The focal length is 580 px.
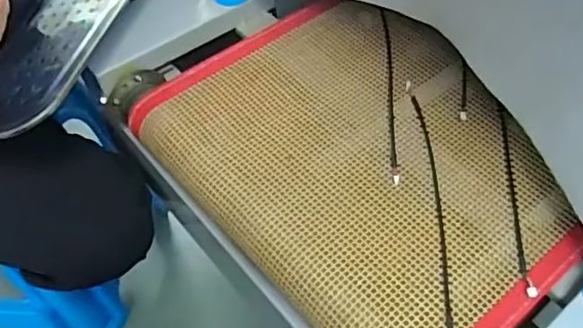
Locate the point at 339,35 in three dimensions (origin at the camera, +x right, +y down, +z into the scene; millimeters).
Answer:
(52, -138, 621)

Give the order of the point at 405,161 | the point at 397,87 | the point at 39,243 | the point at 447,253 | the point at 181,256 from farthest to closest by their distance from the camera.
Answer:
the point at 181,256 > the point at 39,243 > the point at 397,87 > the point at 405,161 > the point at 447,253

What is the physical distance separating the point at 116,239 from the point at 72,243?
0.045m

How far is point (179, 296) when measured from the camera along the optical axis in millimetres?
1113

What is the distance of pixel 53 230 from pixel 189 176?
0.210 m

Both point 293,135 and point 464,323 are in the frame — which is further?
point 293,135

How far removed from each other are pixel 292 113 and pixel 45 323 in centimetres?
65.3

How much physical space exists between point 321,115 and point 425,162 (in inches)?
4.50

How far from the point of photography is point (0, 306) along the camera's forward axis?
97.7 centimetres

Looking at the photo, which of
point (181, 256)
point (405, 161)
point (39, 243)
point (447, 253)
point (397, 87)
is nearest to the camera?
point (447, 253)

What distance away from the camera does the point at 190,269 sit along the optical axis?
111.6 cm

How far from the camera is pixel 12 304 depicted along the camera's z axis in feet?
3.200

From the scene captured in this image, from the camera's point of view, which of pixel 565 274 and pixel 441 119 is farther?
pixel 441 119

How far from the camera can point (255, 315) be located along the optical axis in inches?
41.41

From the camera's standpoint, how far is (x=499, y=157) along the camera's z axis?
1.657 feet

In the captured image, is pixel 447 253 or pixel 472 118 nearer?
pixel 447 253

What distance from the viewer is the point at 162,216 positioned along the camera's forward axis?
1.210m

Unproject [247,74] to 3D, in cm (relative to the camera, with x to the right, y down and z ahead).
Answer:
(-4.3, -9.1, 60.1)

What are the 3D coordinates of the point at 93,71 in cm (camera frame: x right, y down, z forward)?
(-19.2, -9.1, 60.1)

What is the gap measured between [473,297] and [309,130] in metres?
0.224

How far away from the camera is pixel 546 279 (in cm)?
42.5

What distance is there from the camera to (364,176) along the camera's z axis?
0.515m
